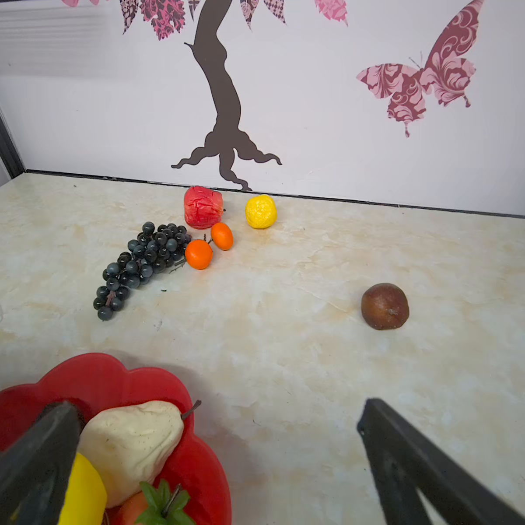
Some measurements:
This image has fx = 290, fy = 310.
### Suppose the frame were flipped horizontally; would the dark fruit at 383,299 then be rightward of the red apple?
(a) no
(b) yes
(a) no

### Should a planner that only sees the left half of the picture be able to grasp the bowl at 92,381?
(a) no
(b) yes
(b) yes

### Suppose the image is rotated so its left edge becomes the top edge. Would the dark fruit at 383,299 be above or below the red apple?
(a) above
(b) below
(b) below

